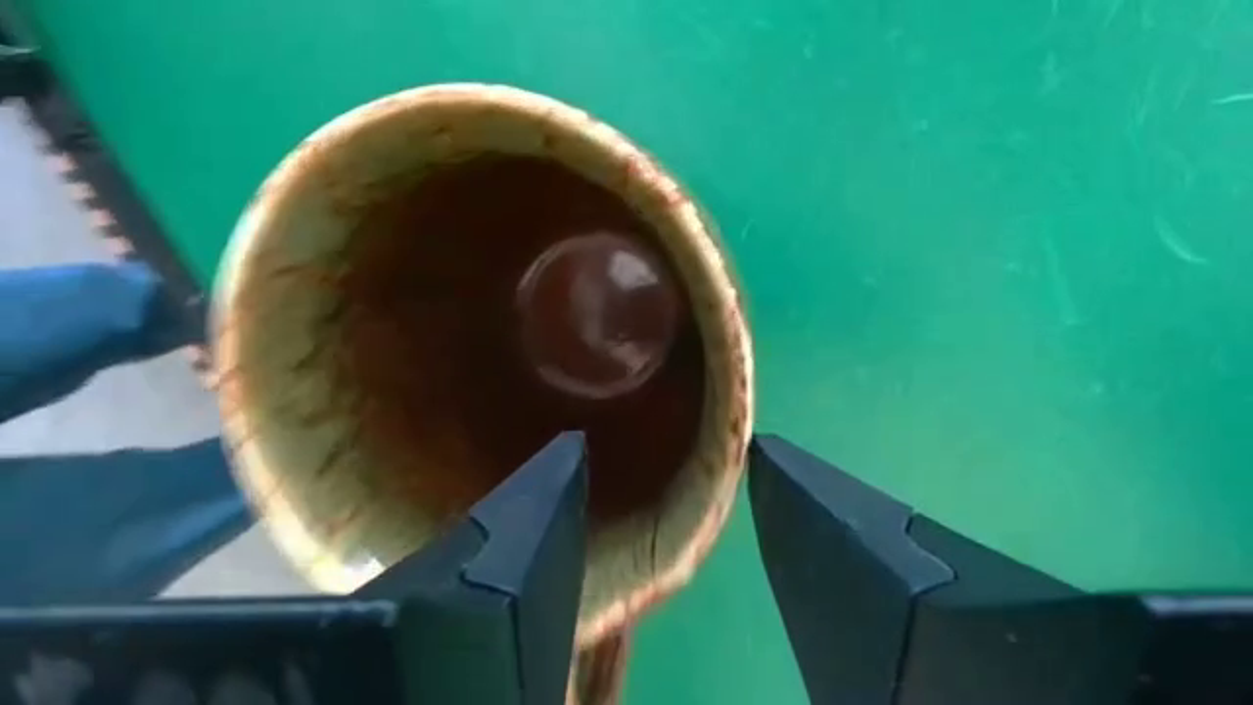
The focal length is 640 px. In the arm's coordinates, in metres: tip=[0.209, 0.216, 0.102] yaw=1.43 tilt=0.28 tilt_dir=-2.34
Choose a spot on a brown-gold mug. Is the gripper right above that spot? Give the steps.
Brown-gold mug: pixel (394, 359)
Spot straight below the gripper: (687, 461)
Gap right in the image ≈ -0.072 m
Gap up in the image ≈ 0.009 m
Image right, in the arm's axes = (cos(yaw), sin(yaw)) = (cos(1.43), sin(1.43)) = (0.140, 0.990)
Image up, in the arm's axes = (-sin(yaw), cos(yaw)) = (-0.990, 0.140)
Move = gap right * image right + gap up * image up = -0.072 * (0.140, 0.990) + 0.009 * (-0.990, 0.140) = (-0.019, -0.070) m
New position = tip + move = (0.209, 0.216) + (-0.019, -0.070) = (0.190, 0.146) m
Length of the move = sqrt((-0.019)^2 + (-0.070)^2) = 0.073 m
Lined up (within 0.02 m)? 0.073 >= 0.02, so no
